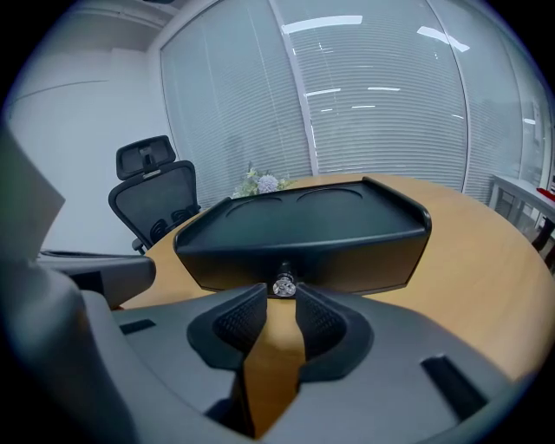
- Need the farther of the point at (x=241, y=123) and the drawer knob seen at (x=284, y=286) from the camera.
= point at (x=241, y=123)
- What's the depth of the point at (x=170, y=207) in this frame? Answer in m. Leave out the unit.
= 0.618
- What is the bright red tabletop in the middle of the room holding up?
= The tabletop is not red but a light wood colour, and it holds a dark box-like object and some flowers.
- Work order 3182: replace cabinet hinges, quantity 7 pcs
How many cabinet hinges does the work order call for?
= 7 pcs
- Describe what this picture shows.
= A wide-angle view shows a gripper's two dark fingers near a small round knob on a dark box-like object on a wooden table, with a mesh chair, flowers and glass panels with blinds behind.
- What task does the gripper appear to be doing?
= Gripping or reaching for a small knob
